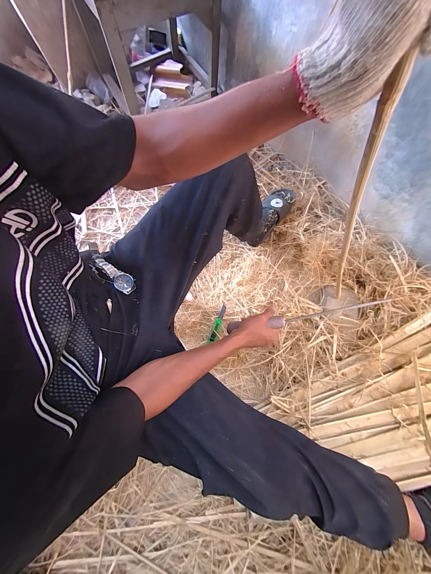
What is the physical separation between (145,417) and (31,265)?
276 mm

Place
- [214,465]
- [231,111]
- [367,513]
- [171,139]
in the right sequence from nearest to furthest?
[231,111] → [171,139] → [214,465] → [367,513]

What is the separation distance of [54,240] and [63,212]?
0.042 metres

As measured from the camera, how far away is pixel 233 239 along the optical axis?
2.830 feet

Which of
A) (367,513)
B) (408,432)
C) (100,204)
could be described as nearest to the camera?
(367,513)

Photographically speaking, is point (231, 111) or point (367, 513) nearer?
point (231, 111)

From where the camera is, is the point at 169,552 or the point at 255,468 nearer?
the point at 255,468

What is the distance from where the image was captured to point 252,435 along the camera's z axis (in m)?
0.406

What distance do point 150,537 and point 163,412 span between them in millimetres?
464

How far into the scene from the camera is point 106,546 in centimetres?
53.7

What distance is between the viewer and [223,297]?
2.460 feet

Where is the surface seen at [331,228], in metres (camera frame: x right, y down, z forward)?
(0.437, -0.222, 0.801)

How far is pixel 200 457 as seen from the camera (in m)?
0.351

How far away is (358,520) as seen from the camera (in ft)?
1.267

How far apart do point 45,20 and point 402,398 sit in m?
1.946

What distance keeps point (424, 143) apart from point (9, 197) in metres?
0.842

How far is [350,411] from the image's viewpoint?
547 mm

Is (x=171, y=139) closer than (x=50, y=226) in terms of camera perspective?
Yes

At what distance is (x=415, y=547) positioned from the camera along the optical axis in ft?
1.557

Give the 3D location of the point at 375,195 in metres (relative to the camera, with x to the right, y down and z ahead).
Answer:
(0.527, -0.302, 0.700)

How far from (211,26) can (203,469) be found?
1412mm

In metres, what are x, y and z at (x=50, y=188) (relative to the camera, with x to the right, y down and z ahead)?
(-0.191, -0.115, 0.245)

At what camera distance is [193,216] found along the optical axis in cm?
38.3
